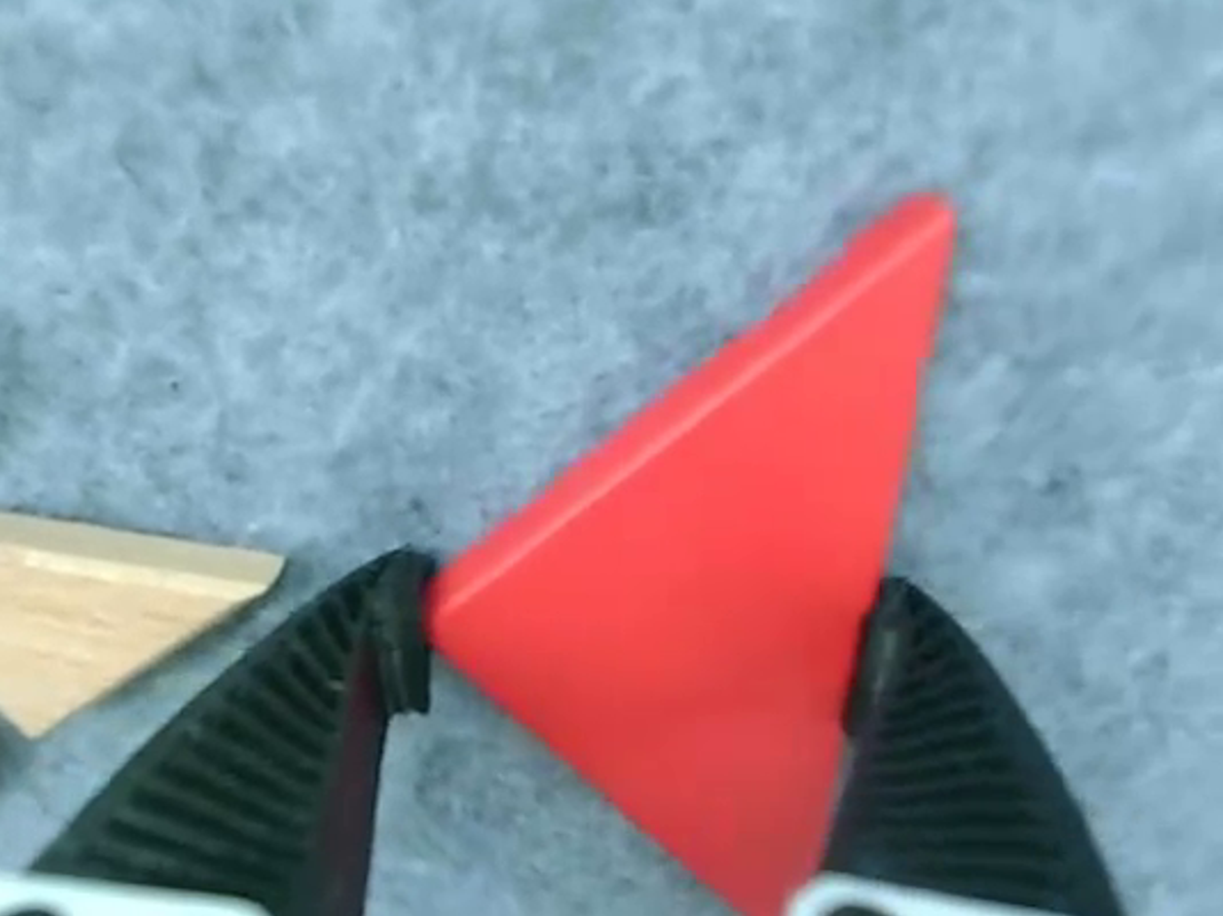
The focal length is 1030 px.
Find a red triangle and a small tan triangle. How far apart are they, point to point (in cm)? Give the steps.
Red triangle: at (663, 612), depth ≈ 10.7 cm
Small tan triangle: at (46, 610), depth ≈ 10.8 cm
Offset across the image ≈ 6.4 cm
Depth offset = 10.8 - 10.7 = 0.1 cm
Straight-line distance = √(offset across the image² + depth offset²) = √(6.4² + 0.1²) = 6.4 cm
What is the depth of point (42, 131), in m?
0.099
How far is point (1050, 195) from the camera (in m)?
0.098
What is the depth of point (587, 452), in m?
0.110
